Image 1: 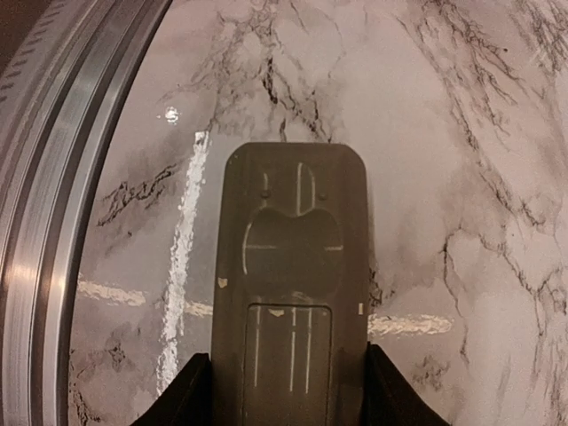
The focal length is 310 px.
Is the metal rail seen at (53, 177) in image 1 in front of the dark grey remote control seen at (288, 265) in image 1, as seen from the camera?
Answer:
no
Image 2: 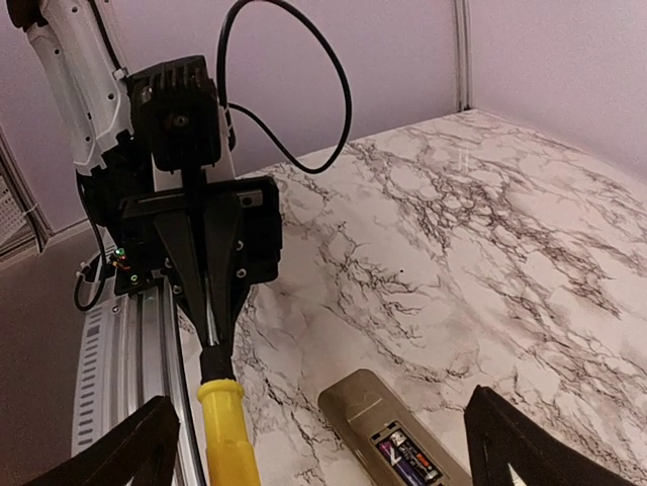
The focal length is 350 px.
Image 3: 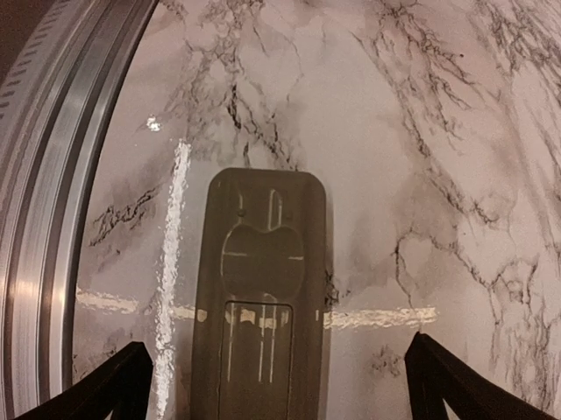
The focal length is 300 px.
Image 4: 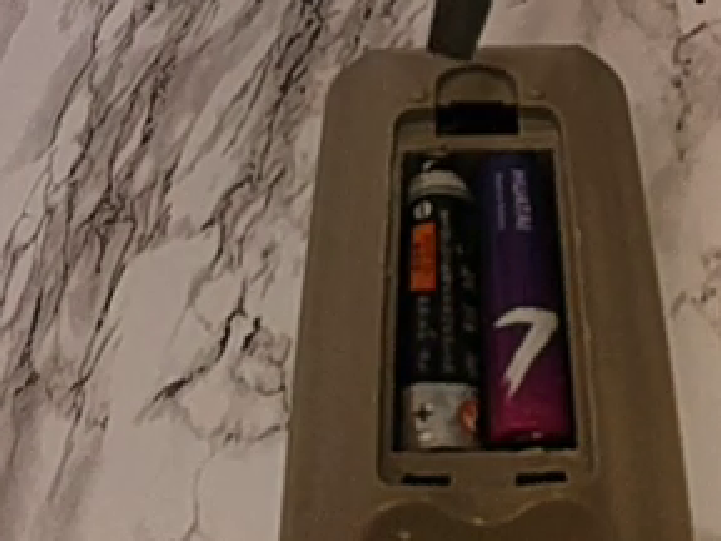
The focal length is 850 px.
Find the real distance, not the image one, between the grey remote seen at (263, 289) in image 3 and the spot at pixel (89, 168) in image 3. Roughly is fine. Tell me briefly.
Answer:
Somewhere around 0.11 meters.
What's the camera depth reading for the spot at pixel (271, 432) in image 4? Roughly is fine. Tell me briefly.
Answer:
Looks like 0.15 meters.
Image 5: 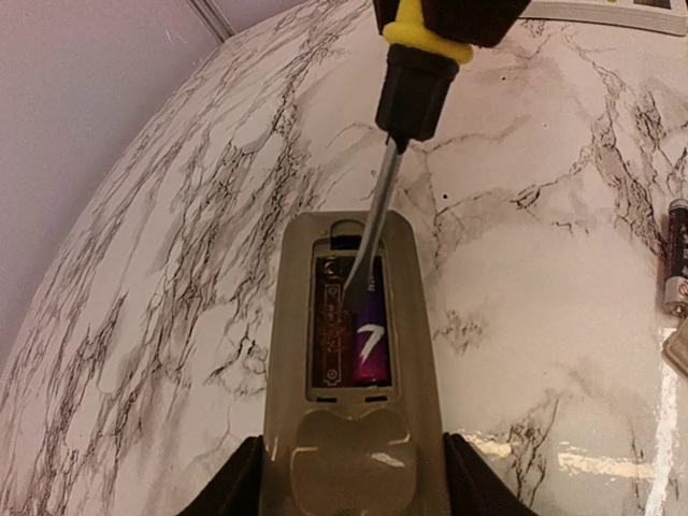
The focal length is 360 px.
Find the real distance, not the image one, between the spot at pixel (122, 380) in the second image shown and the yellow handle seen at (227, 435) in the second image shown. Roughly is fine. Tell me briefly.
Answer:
0.25 meters
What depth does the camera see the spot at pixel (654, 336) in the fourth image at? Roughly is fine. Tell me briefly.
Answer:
About 0.10 meters.
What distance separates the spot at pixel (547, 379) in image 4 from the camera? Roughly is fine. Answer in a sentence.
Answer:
The depth is 0.10 meters.
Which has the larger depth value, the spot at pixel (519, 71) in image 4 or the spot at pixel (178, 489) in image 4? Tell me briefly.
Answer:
Probably the spot at pixel (178, 489) in image 4.
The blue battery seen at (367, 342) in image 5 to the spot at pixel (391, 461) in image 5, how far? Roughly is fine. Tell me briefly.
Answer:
Best guess: 0.03 meters.
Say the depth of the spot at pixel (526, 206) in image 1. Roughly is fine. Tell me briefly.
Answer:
Roughly 0.12 meters from the viewpoint.
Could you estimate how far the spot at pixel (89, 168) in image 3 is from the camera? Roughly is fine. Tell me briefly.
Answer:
Close to 0.14 meters.
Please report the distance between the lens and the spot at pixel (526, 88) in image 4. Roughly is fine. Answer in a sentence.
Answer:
That's 0.12 meters.
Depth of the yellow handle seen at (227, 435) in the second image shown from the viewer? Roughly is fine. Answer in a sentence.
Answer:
It's 0.10 meters away.
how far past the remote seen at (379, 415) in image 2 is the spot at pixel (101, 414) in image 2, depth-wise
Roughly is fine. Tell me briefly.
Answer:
About 0.05 meters further away.
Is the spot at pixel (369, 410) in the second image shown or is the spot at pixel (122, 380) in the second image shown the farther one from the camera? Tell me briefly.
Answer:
The spot at pixel (122, 380) in the second image shown.
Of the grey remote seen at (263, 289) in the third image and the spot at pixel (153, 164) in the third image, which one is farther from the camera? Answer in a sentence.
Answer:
The spot at pixel (153, 164) in the third image, it's more distant.
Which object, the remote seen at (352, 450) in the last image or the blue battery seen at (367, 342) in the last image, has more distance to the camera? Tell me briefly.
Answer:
Farther: the blue battery
